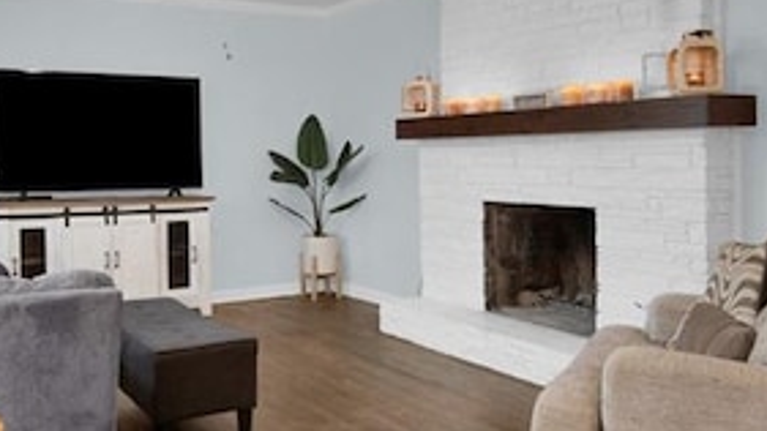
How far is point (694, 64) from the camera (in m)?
3.83
